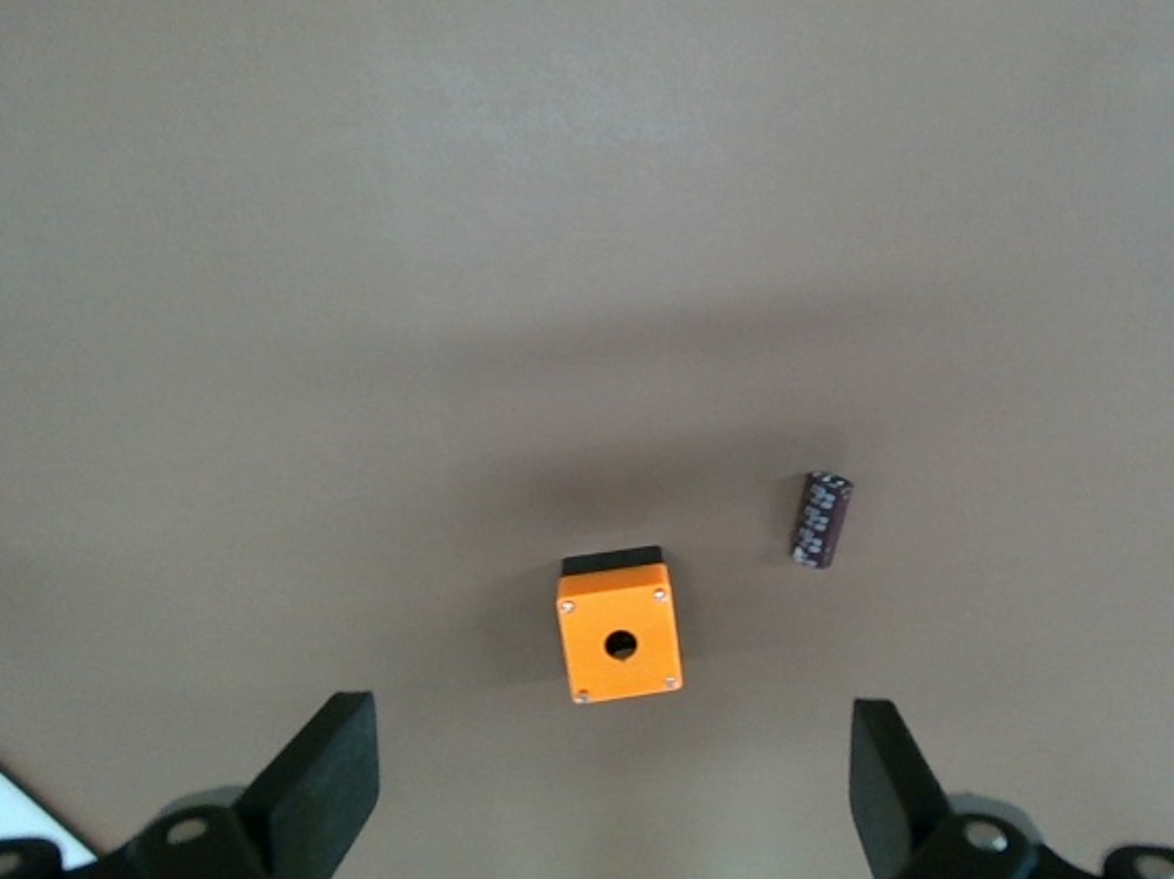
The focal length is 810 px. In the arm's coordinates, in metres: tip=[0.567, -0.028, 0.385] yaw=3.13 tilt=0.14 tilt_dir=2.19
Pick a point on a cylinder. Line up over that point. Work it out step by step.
Cylinder: at (819, 517)
Where the gripper would land: (604, 383)
Gap right in the image ≈ 0.143 m
Gap up in the image ≈ -0.093 m
Image right, in the arm's axes = (cos(yaw), sin(yaw)) = (cos(3.13), sin(3.13)) = (-1.000, 0.012)
Image up, in the arm's axes = (-sin(yaw), cos(yaw)) = (-0.012, -1.000)
Move = gap right · image right + gap up · image up = 0.143 · (-1.000, 0.012) + (-0.093) · (-0.012, -1.000) = (-0.142, 0.095) m
Target = tip + move = (0.567, -0.028) + (-0.142, 0.095) = (0.425, 0.067) m
Length of the move = √((-0.142)² + 0.095²) = 0.171 m
Lined up before the move (within 0.02 m)? 0.171 ≥ 0.02, so no
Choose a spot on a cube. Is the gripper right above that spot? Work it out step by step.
Cube: at (620, 633)
Where the gripper would land: (604, 383)
Gap right in the image ≈ 0.005 m
Gap up in the image ≈ -0.160 m
Image right, in the arm's axes = (cos(yaw), sin(yaw)) = (cos(3.13), sin(3.13)) = (-1.000, 0.012)
Image up, in the arm's axes = (-sin(yaw), cos(yaw)) = (-0.012, -1.000)
Move = gap right · image right + gap up · image up = 0.005 · (-1.000, 0.012) + (-0.160) · (-0.012, -1.000) = (-0.003, 0.160) m
Target = tip + move = (0.567, -0.028) + (-0.003, 0.160) = (0.564, 0.132) m
Length of the move = √((-0.003)² + 0.160²) = 0.160 m
Lined up (within 0.02 m)? 0.160 ≥ 0.02, so no
